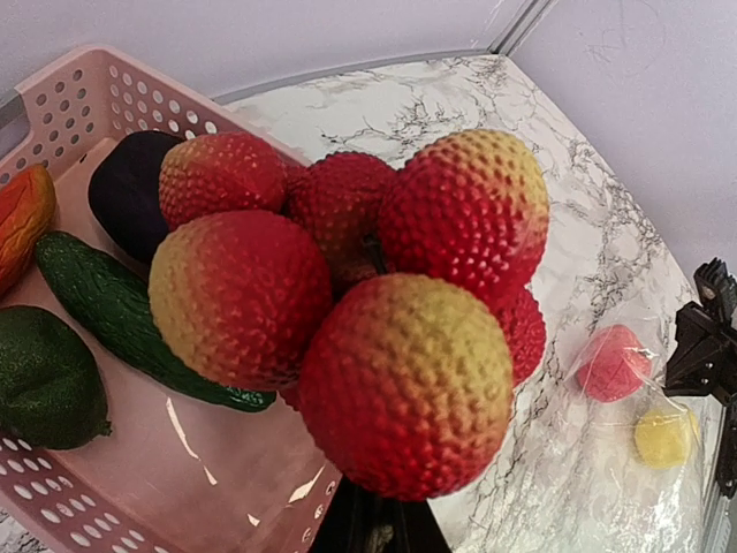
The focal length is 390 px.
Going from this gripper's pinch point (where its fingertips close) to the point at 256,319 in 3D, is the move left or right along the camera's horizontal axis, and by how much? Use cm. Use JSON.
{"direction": "left", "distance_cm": 2.1}

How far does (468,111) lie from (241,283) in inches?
17.66

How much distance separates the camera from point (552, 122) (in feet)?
1.729

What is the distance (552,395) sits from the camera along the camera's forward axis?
0.301 metres

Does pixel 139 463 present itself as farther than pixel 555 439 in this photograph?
No

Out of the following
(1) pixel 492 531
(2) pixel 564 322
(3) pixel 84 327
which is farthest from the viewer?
(2) pixel 564 322

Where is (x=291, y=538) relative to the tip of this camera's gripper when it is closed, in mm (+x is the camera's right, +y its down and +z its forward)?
(-47, 86, 85)

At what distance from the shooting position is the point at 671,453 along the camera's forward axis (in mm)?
279

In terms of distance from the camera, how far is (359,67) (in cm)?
39.1

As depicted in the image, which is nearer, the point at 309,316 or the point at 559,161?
the point at 309,316

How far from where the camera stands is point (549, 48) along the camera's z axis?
1.826 ft

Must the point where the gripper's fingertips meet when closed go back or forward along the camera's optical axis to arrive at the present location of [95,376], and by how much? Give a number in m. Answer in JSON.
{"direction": "forward", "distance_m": 0.057}

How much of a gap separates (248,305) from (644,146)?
2.321 feet

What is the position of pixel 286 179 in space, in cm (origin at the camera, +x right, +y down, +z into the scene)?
(-2.3, -2.7, 9.4)

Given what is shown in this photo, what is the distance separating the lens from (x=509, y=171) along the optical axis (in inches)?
2.62

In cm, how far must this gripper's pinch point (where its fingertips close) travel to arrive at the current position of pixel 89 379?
14.5

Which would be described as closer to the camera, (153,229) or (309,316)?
(309,316)

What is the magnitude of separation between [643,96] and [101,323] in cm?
74.1

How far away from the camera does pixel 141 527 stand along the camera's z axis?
149 millimetres

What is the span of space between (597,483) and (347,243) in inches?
13.48

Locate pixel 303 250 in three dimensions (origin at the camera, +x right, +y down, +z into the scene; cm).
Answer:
(-1.4, -0.6, 7.3)

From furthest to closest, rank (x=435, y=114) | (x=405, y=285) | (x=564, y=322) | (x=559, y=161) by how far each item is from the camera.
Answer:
(x=559, y=161), (x=435, y=114), (x=564, y=322), (x=405, y=285)

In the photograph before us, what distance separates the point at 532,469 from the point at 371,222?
26.9cm

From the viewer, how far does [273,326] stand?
0.209 feet

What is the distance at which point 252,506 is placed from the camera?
0.185 meters

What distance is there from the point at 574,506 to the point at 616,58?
64.7cm

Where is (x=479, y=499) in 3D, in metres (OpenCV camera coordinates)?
(0.073, 0.151, 0.238)
